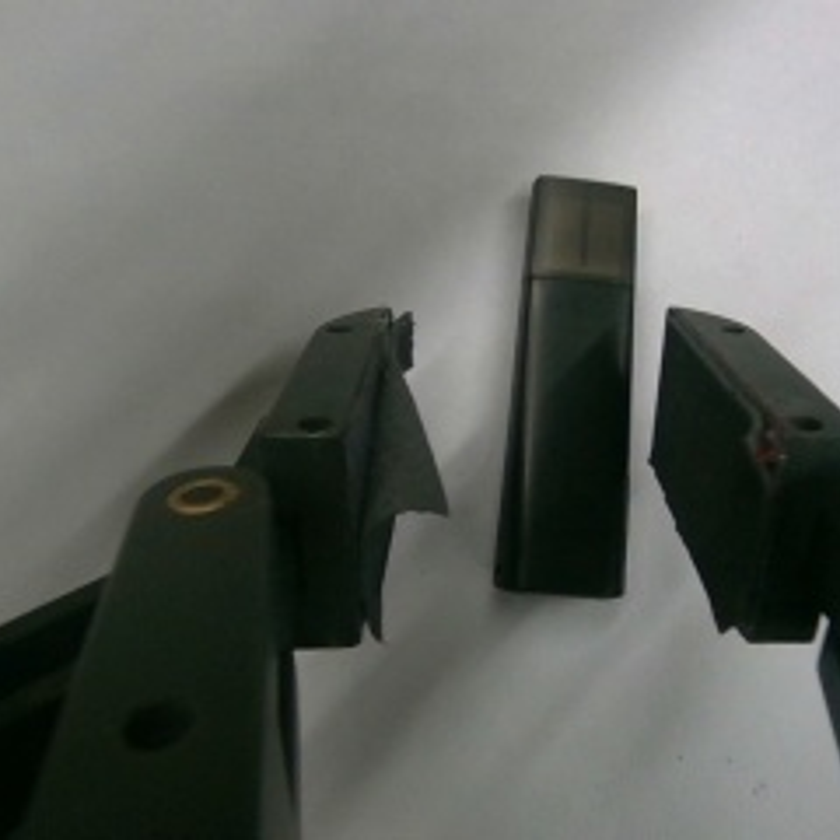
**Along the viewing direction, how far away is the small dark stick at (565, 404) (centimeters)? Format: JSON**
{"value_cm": 11.0}

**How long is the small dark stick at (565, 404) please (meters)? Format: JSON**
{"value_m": 0.061}

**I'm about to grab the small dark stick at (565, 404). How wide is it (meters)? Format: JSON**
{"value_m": 0.016}

